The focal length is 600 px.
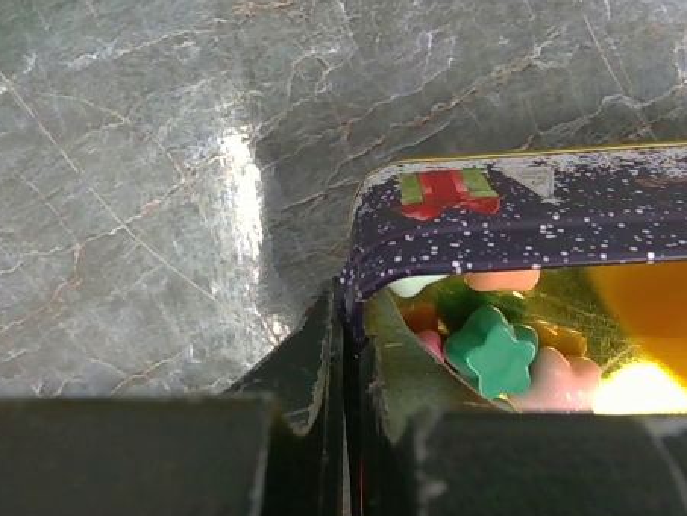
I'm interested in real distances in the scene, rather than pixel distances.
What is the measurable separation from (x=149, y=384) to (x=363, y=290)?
0.361 ft

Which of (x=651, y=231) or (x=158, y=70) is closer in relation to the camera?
(x=651, y=231)

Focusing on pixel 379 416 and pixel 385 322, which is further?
pixel 385 322

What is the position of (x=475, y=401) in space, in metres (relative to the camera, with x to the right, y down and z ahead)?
(0.017, 0.019, 0.079)

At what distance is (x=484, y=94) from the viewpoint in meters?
0.163

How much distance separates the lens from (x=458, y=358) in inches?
6.11

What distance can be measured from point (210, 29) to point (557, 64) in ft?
0.315

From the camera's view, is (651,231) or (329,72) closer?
(651,231)

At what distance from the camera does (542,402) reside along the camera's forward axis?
0.160 meters

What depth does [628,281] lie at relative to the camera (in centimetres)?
16.7

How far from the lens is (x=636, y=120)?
167mm

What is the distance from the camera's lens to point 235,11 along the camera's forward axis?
155 mm

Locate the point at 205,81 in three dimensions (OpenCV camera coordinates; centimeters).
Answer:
(-3.8, -4.8, 16.0)

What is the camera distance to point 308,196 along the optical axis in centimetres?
17.1

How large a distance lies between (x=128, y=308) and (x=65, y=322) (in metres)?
0.019

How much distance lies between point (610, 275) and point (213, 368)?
0.121 m

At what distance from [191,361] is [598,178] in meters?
0.128

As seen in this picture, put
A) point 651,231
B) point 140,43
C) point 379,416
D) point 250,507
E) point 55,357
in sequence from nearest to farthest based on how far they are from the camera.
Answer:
point 250,507
point 379,416
point 651,231
point 140,43
point 55,357

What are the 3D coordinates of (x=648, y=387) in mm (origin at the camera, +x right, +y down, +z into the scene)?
(90, 38, 175)

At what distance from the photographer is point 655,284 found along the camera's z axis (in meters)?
0.168

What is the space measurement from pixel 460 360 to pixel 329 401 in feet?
0.269

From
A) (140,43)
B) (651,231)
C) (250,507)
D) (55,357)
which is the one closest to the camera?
(250,507)

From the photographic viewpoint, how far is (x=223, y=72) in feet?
0.523
